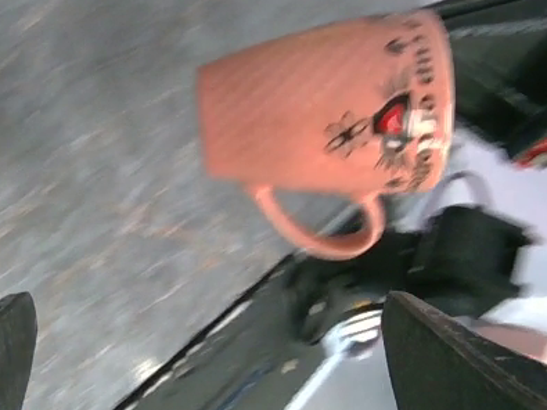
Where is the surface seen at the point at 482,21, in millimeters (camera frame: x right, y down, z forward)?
(80, -71, 242)

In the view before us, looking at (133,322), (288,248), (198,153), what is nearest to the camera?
(133,322)

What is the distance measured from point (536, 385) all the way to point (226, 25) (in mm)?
377

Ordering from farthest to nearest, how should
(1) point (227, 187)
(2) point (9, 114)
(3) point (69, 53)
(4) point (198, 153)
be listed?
(1) point (227, 187) > (4) point (198, 153) > (3) point (69, 53) > (2) point (9, 114)

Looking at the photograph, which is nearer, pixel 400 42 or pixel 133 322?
pixel 400 42

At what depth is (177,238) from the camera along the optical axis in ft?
1.295

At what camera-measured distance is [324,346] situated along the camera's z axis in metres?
0.550

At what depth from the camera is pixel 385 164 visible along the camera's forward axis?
0.216 metres

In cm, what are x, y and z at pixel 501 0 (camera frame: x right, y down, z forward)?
(8.9, -8.1, 24.8)

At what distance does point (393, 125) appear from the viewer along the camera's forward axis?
0.210m

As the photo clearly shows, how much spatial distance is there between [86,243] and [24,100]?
8.6 cm

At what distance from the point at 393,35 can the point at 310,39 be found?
0.094ft

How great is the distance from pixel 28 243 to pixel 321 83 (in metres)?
0.183

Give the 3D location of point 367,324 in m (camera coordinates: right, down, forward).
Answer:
(0.087, 0.113, 0.569)

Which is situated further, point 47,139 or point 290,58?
point 47,139

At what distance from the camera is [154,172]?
0.375 m

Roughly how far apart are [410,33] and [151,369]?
0.266 metres

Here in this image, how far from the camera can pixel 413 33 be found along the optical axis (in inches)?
8.36

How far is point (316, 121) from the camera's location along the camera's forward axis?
21.2 centimetres

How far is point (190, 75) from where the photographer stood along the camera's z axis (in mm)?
399

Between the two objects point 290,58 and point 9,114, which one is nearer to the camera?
point 290,58

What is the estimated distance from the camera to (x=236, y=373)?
1.472ft

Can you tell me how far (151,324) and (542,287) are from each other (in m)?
0.297
